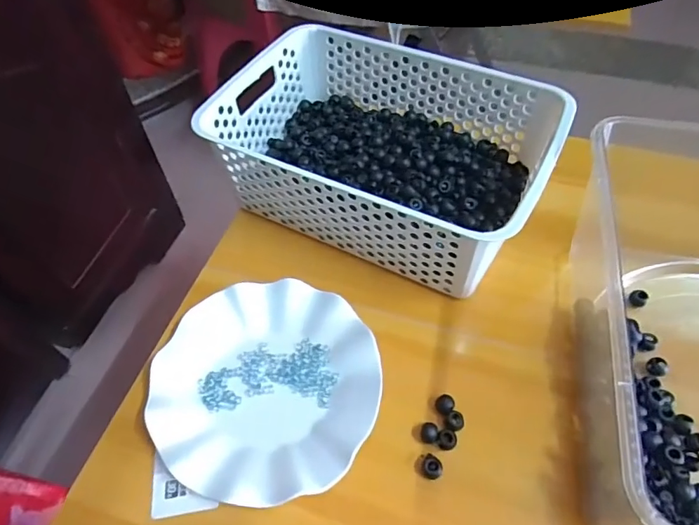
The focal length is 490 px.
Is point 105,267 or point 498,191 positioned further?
point 105,267

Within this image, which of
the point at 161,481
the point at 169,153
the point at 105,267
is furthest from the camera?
the point at 169,153

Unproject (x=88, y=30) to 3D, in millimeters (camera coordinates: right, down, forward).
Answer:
(-402, -358, 763)

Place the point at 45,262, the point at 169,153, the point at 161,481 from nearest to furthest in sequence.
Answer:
the point at 161,481, the point at 45,262, the point at 169,153

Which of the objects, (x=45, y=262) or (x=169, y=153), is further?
(x=169, y=153)

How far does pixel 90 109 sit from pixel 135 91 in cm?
68.0

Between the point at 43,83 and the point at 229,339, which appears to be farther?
the point at 43,83

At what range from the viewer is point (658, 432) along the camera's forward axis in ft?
1.209

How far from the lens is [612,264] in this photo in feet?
1.016

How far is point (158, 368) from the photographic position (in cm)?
40.9

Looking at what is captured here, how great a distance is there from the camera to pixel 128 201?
95.3 centimetres

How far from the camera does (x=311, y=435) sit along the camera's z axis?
0.389 m

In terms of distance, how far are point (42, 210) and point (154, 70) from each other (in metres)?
0.785

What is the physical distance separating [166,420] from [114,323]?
0.738 meters

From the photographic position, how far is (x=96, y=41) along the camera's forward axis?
0.781 metres

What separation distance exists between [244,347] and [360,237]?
0.468ft

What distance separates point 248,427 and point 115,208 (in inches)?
26.85

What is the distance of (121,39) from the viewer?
1.353 metres

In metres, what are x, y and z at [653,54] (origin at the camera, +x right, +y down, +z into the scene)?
(1.168, -0.800, 1.901)

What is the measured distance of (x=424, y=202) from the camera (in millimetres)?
460

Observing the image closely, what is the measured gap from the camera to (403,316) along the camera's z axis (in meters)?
0.455

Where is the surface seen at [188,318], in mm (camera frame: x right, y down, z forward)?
(-141, 49, 433)

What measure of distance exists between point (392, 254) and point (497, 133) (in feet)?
0.607
